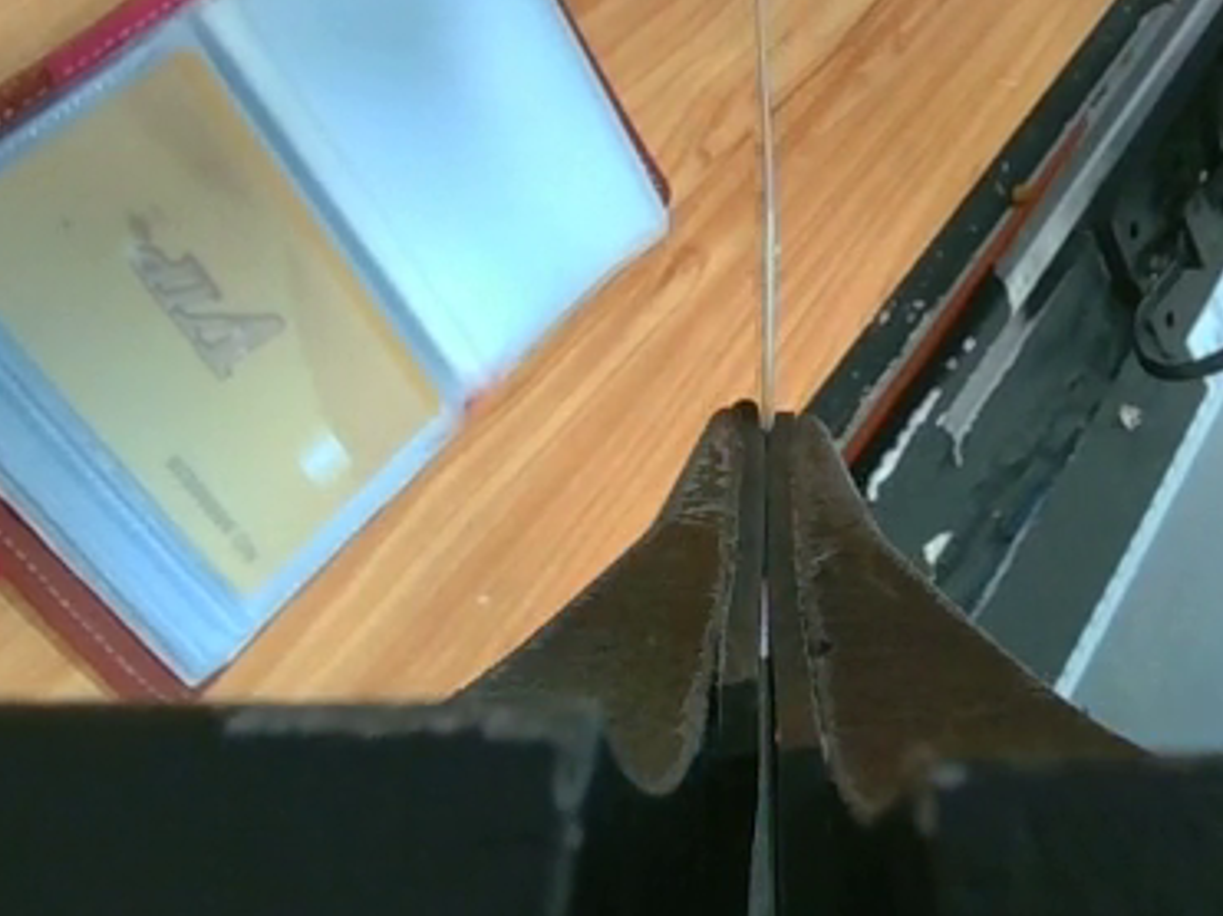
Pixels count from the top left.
1. Which one is physically more compact, the gold card or the card holder at <341, 24>?
a: the card holder
b: the gold card
b
2. The card holder at <341, 24> is fixed in place; which horizontal direction should the gold card be shifted to reach it?
a: left
b: right
b
3. To put the card holder at <341, 24> at the gold card, which way in the frame must it move? Choose up or down.
a: down
b: up
a
